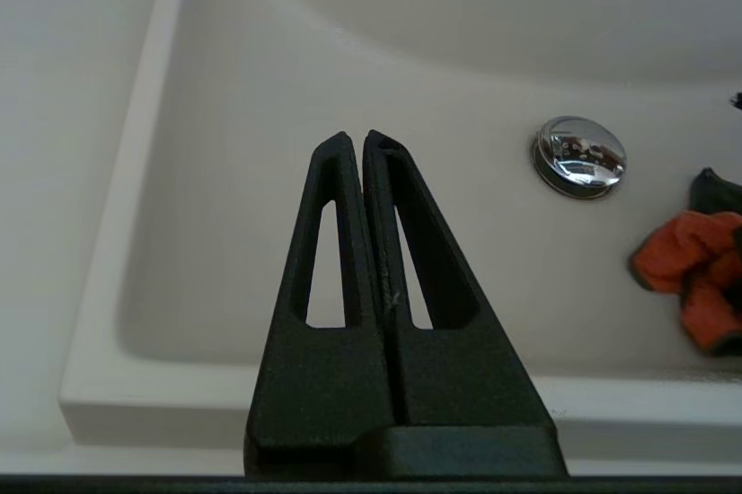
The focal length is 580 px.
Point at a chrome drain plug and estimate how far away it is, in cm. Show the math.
Pixel: (579, 156)
Endpoints: (536, 131), (619, 183)
Size in pixels = √((619 − 536)² + (183 − 131)²) = 98 px
Real size ≈ 7.0 cm
Depth = focal length × real size / size in pixels = 580 × 7.0 / 98 = 41.4 cm
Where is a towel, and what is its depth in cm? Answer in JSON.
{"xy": [687, 261], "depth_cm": 37.4}
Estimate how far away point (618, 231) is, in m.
0.415
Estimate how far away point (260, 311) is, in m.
0.325
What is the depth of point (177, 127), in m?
0.293
